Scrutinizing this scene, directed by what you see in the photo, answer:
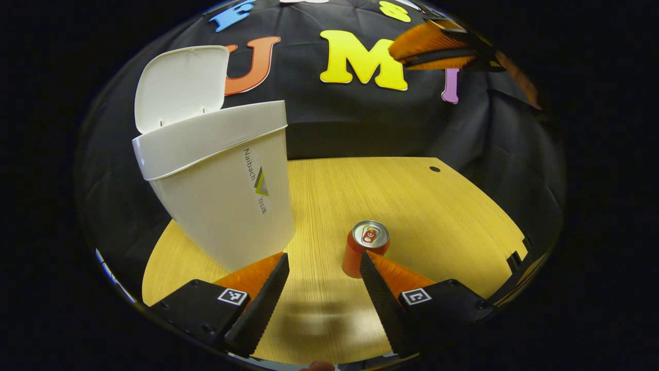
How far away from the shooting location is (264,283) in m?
0.09

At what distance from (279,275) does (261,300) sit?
4.3cm

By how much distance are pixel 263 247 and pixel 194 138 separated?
0.20 m

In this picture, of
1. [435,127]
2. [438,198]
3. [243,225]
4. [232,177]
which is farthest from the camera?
[435,127]

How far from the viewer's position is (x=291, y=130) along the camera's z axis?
0.54 metres

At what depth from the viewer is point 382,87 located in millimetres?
477

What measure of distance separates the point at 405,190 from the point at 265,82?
60.8 centimetres

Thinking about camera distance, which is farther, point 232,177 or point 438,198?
point 438,198

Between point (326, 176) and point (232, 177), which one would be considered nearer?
point (232, 177)

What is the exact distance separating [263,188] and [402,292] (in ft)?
0.61

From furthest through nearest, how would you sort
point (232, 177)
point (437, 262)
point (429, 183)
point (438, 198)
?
point (429, 183), point (438, 198), point (437, 262), point (232, 177)

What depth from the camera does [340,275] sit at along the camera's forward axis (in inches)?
9.49

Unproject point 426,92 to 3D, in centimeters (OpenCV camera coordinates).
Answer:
(41.2, -45.6, 48.6)

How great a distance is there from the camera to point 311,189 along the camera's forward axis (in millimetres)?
464

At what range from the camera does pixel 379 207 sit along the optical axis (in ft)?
1.30

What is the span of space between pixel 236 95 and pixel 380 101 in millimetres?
517

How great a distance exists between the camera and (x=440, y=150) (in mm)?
659

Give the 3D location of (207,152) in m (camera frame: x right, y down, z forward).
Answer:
(-0.101, -0.034, 0.108)

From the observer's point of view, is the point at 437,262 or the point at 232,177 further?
the point at 437,262

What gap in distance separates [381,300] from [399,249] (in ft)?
0.77

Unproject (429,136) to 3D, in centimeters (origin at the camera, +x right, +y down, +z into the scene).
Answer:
(46.0, -26.5, 61.1)

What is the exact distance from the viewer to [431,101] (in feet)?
1.66

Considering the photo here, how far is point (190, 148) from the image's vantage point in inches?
3.63
